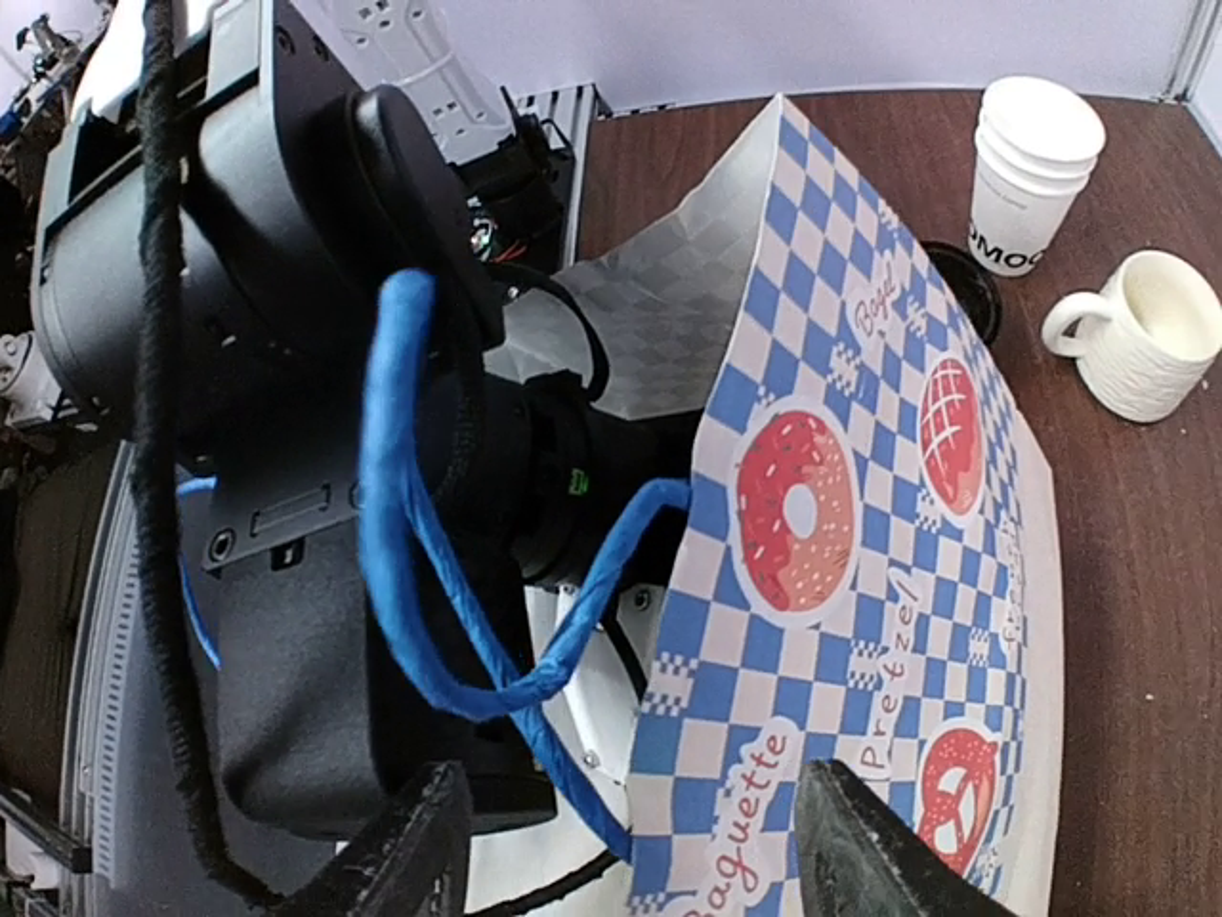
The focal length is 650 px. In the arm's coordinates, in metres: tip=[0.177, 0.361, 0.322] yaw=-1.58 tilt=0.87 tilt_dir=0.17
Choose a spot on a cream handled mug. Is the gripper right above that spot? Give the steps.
Cream handled mug: at (1142, 344)
Where the gripper would land: (739, 750)
Offset right in the image ≈ 0.295 m
Offset up in the image ≈ 0.206 m
Image right, in the arm's axes = (cos(yaw), sin(yaw)) = (cos(-1.58), sin(-1.58)) = (-0.009, -1.000)
Image up, in the arm's axes = (-sin(yaw), cos(yaw)) = (1.000, -0.009)
Move = offset right × image right + offset up × image up = 0.295 × (-0.009, -1.000) + 0.206 × (1.000, -0.009) = (0.203, -0.297) m
Target = tip + move = (0.177, 0.361) + (0.203, -0.297) = (0.380, 0.064) m
Distance to move = √(0.203² + (-0.297)²) = 0.360 m
Lined up (within 0.02 m)? 0.360 ≥ 0.02, so no
